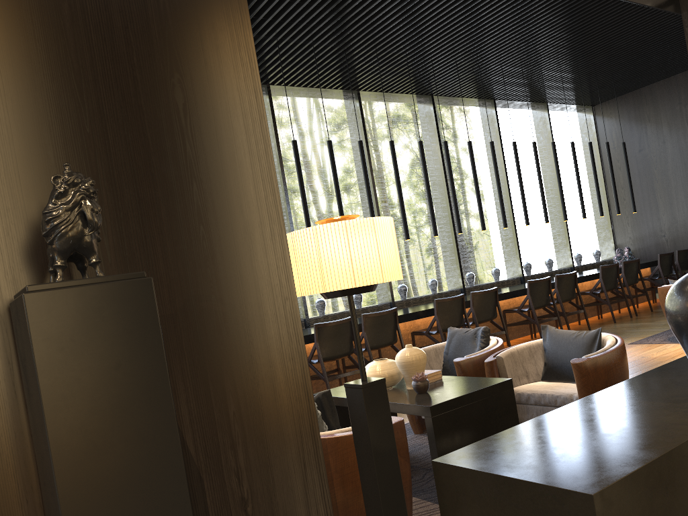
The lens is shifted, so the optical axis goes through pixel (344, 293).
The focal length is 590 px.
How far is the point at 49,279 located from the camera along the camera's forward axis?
1373 millimetres

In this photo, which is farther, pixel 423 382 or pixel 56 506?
pixel 423 382

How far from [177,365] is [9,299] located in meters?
0.41

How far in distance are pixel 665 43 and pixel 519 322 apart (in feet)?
16.3

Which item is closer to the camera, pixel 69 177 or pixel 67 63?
pixel 69 177

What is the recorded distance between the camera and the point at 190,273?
5.13ft

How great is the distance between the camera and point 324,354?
227 inches

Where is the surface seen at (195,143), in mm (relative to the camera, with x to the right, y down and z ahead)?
(-401, -404, 1603)

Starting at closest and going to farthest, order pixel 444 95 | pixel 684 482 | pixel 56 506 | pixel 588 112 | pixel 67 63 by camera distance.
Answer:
pixel 56 506, pixel 67 63, pixel 684 482, pixel 444 95, pixel 588 112

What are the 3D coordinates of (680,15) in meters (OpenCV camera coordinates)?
(4.43, -3.66, 7.83)

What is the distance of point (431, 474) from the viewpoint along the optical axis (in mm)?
3324

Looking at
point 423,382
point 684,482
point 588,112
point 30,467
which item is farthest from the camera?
point 588,112

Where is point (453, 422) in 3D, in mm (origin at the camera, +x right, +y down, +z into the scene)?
(509, 605, 2773)

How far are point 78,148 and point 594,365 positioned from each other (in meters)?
2.62

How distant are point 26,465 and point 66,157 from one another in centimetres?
71

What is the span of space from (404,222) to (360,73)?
87.2 inches

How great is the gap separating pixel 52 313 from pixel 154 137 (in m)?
0.62

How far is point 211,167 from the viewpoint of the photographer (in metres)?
1.62

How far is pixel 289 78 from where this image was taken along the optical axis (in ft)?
25.5

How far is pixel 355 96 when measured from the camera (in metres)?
8.77

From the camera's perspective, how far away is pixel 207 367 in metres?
1.57

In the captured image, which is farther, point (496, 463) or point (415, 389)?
point (415, 389)

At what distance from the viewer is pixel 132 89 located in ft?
4.99
